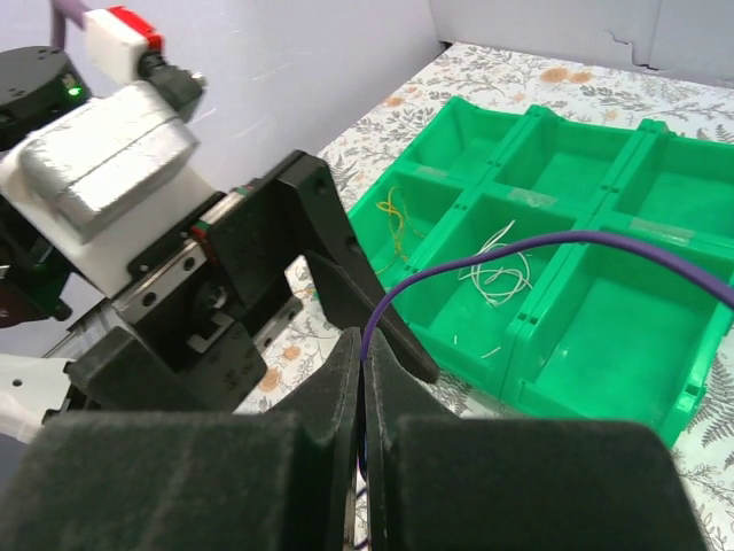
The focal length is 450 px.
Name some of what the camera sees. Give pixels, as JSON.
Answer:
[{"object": "thin purple wire", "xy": [517, 247]}]

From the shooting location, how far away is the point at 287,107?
2.473 ft

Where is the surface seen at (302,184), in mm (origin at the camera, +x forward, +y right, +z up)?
(183, -27, 39)

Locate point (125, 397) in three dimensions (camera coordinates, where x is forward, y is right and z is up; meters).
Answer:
(0.150, -0.081, -0.039)

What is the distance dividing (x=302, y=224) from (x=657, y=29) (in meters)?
0.635

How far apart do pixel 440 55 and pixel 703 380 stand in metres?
0.726

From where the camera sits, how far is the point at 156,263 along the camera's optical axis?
0.169 m

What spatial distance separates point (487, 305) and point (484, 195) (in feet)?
0.374

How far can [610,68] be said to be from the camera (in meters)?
0.646

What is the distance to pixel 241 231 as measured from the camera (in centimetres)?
18.3

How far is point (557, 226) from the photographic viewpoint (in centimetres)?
42.8

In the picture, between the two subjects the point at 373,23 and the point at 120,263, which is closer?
the point at 120,263

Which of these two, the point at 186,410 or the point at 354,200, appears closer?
the point at 186,410

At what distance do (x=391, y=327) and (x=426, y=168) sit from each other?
13.69 inches

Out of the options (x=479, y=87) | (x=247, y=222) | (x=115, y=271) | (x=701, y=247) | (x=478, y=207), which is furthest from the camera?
(x=479, y=87)

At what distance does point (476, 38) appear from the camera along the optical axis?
0.810 meters

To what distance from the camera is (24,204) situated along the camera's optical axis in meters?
0.138

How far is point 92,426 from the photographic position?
0.034 meters
